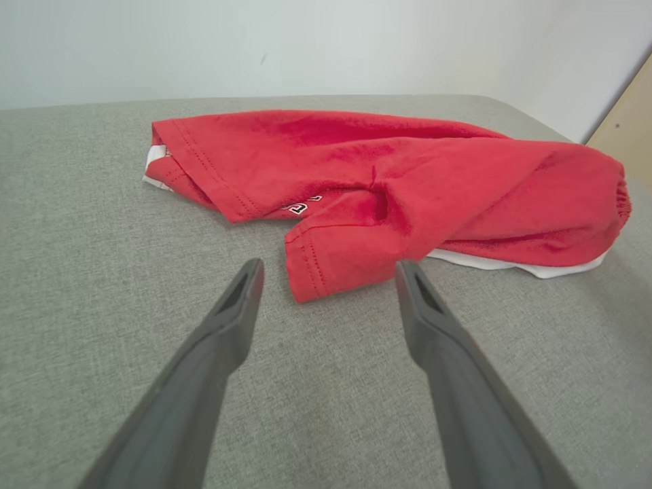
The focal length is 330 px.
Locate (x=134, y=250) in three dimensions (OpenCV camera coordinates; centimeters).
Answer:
(-10.3, 0.3, 17.7)

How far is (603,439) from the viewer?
180 millimetres

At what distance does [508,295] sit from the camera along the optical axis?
22.1 centimetres

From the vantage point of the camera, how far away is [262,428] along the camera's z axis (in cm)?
13.9

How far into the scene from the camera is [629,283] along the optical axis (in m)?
0.27

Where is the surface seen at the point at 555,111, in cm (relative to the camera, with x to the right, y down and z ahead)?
(70.1, -40.6, 99.2)

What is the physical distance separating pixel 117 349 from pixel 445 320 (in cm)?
13.8

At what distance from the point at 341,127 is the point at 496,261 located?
5.70 inches

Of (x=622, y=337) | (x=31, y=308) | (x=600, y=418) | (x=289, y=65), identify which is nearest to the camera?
(x=31, y=308)

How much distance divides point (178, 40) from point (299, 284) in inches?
17.13

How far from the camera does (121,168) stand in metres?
0.22

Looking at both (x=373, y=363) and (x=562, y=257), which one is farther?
(x=562, y=257)

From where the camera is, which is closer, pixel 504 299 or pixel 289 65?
pixel 504 299

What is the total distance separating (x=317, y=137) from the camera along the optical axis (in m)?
0.24

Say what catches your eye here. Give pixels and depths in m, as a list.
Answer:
- garment (406, 176): 0.197 m

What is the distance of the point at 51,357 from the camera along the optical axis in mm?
136

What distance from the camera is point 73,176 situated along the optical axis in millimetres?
208

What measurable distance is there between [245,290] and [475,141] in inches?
7.21
